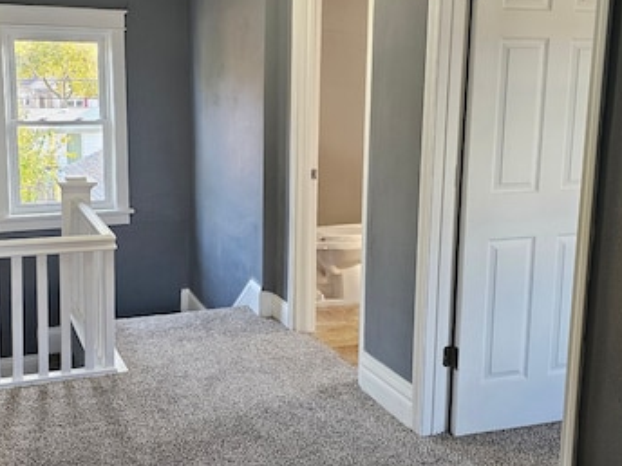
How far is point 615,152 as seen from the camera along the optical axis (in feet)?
6.86

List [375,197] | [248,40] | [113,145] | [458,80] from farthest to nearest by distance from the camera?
[113,145], [248,40], [375,197], [458,80]

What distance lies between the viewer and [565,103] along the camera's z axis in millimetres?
2965

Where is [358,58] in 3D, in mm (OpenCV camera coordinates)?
(345, -1272, 5604)

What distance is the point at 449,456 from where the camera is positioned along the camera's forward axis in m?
2.93

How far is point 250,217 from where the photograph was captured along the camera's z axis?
452 centimetres

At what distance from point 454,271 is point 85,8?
3.52 metres

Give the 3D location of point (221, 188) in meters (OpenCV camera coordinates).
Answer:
(-0.59, -0.29, 5.02)

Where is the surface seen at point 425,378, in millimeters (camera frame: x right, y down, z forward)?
(442, 562, 3040)

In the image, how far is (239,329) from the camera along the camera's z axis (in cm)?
424

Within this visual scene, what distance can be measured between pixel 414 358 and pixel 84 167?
3312 mm

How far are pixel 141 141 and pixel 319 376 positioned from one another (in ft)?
8.73

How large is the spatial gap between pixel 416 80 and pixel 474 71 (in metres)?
0.25

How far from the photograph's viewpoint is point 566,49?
2.92m

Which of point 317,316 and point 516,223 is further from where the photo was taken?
point 317,316

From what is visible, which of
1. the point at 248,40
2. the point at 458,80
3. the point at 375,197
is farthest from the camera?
the point at 248,40

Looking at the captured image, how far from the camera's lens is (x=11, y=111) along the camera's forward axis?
521 centimetres

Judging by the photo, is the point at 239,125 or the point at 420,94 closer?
the point at 420,94

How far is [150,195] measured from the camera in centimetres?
565

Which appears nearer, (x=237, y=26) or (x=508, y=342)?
(x=508, y=342)

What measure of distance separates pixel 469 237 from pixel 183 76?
3267 mm

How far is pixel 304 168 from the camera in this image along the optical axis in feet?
13.3

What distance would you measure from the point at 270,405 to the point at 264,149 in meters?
1.52
